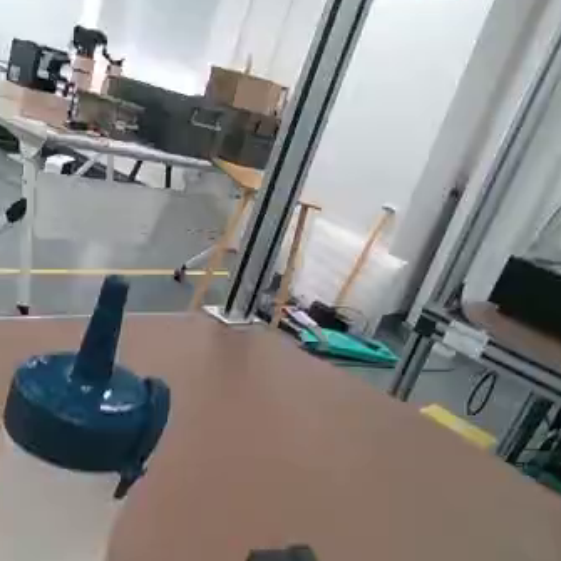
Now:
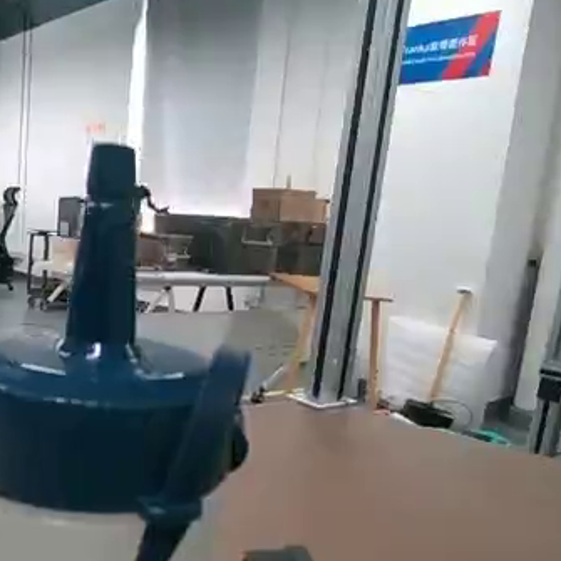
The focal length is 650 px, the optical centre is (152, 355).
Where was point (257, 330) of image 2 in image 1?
[189, 213]
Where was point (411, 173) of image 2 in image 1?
[368, 80]
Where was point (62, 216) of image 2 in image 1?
[14, 60]
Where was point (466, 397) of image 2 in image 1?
[367, 307]
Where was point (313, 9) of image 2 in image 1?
out of view
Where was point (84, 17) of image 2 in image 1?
out of view
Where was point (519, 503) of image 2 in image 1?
[359, 430]
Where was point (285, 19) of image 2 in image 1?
out of view
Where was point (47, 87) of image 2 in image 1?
out of view
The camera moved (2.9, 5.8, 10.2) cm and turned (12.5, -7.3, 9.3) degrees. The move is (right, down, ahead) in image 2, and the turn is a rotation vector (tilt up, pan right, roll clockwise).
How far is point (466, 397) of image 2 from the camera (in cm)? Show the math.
In image 1: (367, 307)
Lens distortion: small
Without the rotation = (367, 307) rotated by (-12.5, 7.3, -9.3) degrees = (464, 407)
Disparity in y = 407 − 397 = 10 px
Pixels from centre = 407 − 355 = 52 px
Depth = (focal length × move down − pixels from centre × move ahead) / disparity = (650 × 5.8 − 52 × 10.2) / 10 = (3770 − 530.4) / 10 = 3239.6 / 10 = 324.0 cm
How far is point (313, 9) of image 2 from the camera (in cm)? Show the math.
In image 1: out of view, so can't triangulate
Estimated depth ≈ 432.7 cm
